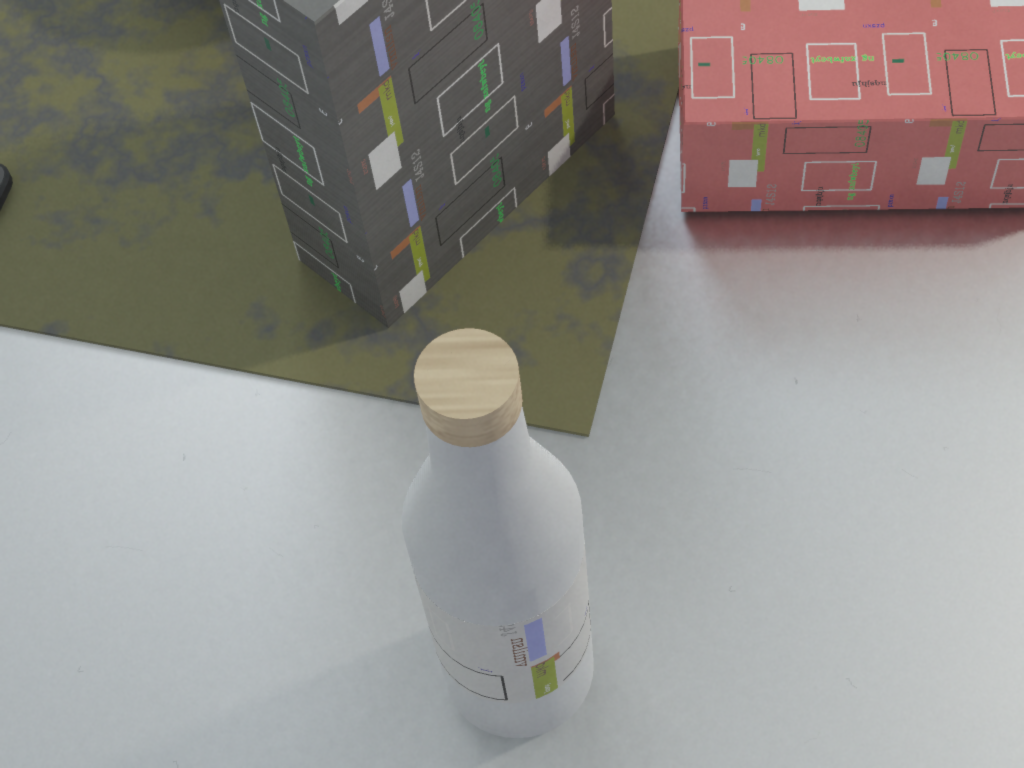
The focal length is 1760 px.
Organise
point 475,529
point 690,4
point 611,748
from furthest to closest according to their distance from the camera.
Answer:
1. point 690,4
2. point 611,748
3. point 475,529

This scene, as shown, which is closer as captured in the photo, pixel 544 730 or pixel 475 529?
pixel 475 529

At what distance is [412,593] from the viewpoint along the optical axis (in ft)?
2.368

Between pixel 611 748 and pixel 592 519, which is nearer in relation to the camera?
pixel 611 748

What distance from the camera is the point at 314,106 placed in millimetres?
663

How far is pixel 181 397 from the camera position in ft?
2.546

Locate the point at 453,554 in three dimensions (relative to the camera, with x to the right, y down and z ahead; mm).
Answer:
(-19, 54, 559)

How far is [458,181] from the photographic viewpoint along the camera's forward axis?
0.755m

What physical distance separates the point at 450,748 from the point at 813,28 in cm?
34.6

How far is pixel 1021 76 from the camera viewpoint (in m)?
0.749

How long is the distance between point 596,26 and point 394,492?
0.726ft

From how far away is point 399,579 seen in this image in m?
0.725

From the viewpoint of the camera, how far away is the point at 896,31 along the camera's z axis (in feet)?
2.512

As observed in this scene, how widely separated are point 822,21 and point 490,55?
158mm

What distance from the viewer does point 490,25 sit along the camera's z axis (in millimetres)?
701

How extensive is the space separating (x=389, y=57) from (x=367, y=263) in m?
0.112

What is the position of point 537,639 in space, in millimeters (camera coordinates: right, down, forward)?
(9, 88, 606)
